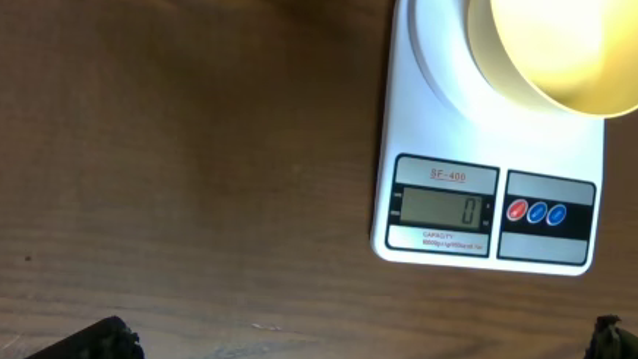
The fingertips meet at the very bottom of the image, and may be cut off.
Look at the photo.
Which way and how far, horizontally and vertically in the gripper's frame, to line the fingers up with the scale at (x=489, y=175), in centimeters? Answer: right: 7.4, down: 5.0
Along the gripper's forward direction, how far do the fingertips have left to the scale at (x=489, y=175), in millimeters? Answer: 192
